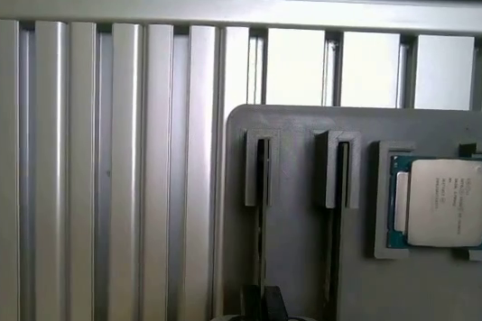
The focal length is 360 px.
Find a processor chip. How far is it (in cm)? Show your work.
Position in the image: (447, 200)
Edges: (445, 246), (449, 159)
Size in the image = sqrt((449 - 445)^2 + (246 - 159)^2) = 87 px
True size ≈ 4.2 cm
Distance from the camera = focal length * true size / size in the image = 360 * 4.2 / 87 = 17.4 cm
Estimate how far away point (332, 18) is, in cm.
18.6
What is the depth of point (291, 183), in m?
0.182
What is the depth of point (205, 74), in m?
0.188
